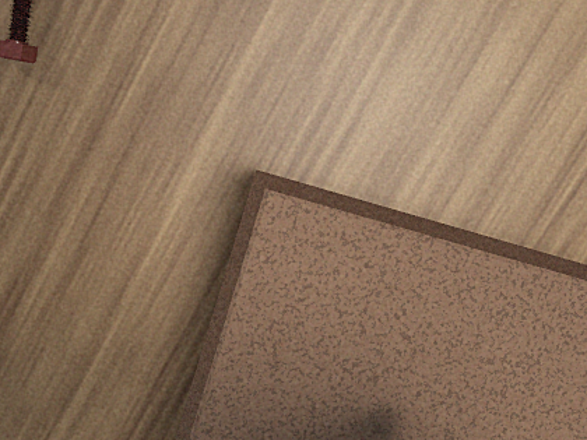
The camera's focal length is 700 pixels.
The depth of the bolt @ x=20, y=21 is 0.144 metres.
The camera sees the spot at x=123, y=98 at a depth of 0.156 metres.
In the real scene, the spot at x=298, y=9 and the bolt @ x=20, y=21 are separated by 0.060 metres, point to point.
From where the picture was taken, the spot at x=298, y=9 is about 0.156 metres away.
